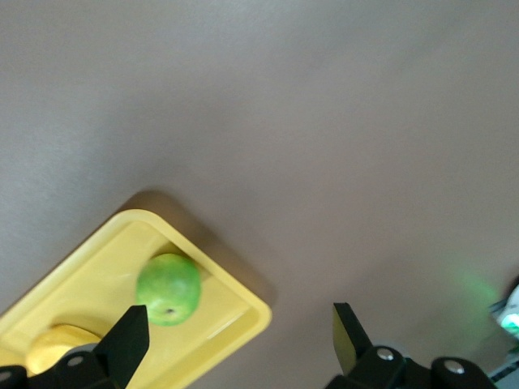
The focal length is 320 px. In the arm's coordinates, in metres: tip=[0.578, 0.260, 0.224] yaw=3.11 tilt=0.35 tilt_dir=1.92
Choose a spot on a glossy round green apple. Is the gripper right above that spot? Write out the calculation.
Glossy round green apple: at (168, 288)
Spot straight below the gripper: (223, 165)
Gap right in the picture ≈ -0.071 m
Gap up in the picture ≈ -0.118 m
Picture right, in the arm's axes = (cos(yaw), sin(yaw)) = (cos(3.11), sin(3.11)) = (-1.000, 0.032)
Picture up, in the arm's axes = (-sin(yaw), cos(yaw)) = (-0.032, -1.000)
Move = gap right × picture right + gap up × picture up = -0.071 × (-1.000, 0.032) + (-0.118) × (-0.032, -1.000) = (0.075, 0.116) m
Goal = tip + move = (0.578, 0.260) + (0.075, 0.116) = (0.653, 0.376) m
Distance to move = √(0.075² + 0.116²) = 0.138 m
Lined up (within 0.02 m)? 0.138 ≥ 0.02, so no
